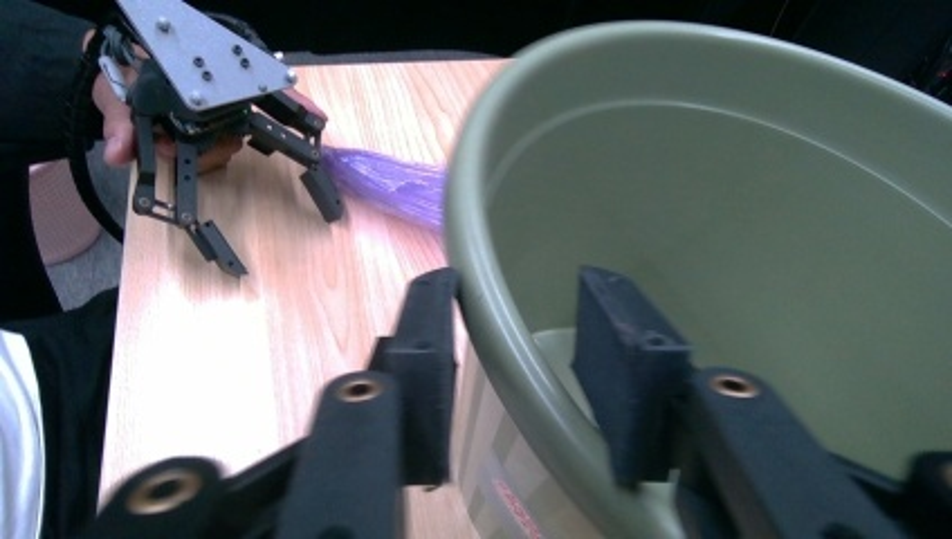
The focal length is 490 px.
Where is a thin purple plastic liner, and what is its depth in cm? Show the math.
Position in the image: (398, 185)
Edge pixels: (378, 207), (389, 159)
Span in the image = √((389 − 378)² + (207 − 159)²) = 49 px
Physical span ≈ 3.8 cm
Distance from the camera = focal length × physical span / span in the image = 490 × 3.8 / 49 = 38.0 cm
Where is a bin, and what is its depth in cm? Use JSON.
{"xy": [688, 156], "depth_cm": 21.0}
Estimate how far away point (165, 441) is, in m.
0.254
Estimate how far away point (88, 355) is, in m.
0.319
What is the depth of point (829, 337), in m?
0.211
